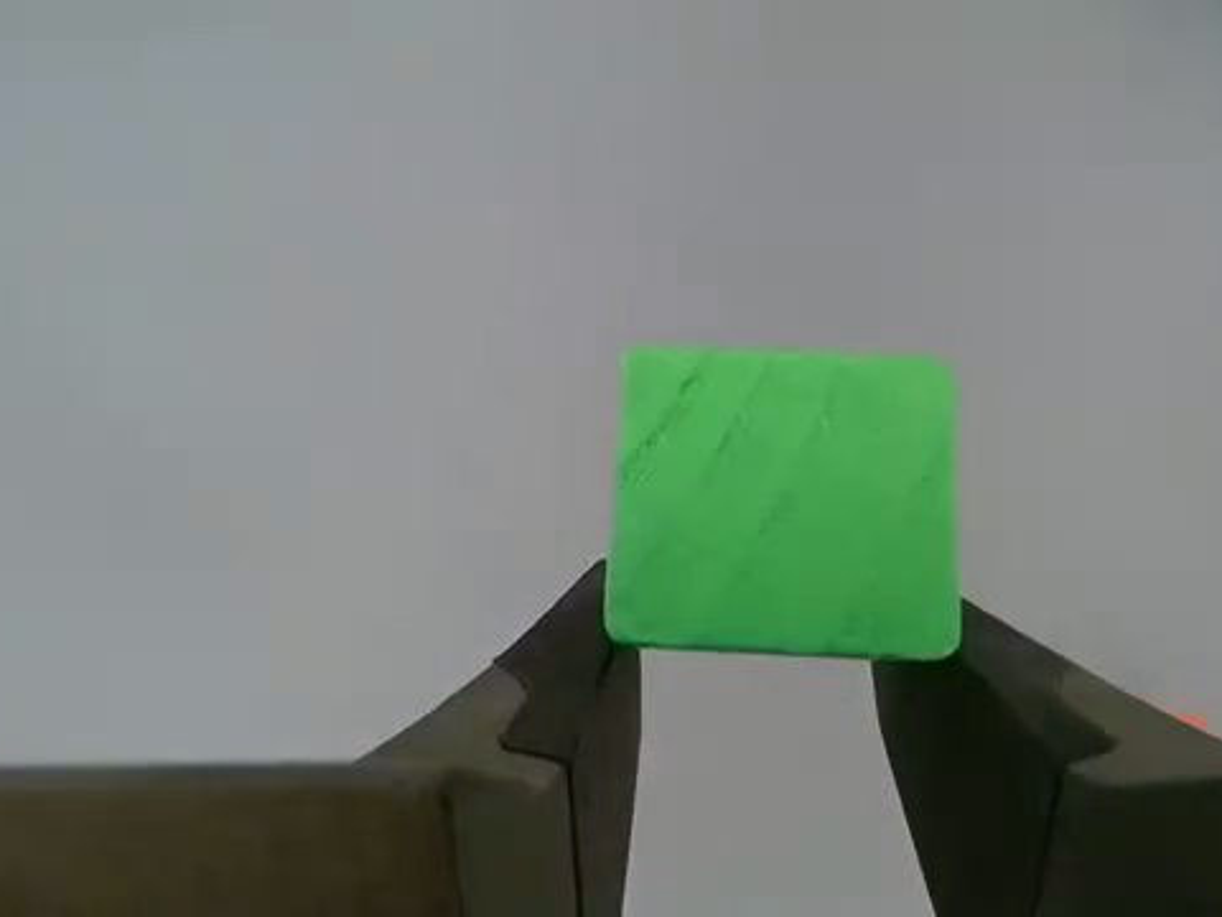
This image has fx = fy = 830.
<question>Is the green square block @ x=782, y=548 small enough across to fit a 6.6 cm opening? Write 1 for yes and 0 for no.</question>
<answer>1</answer>
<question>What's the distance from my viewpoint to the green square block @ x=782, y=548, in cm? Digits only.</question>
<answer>7.3</answer>
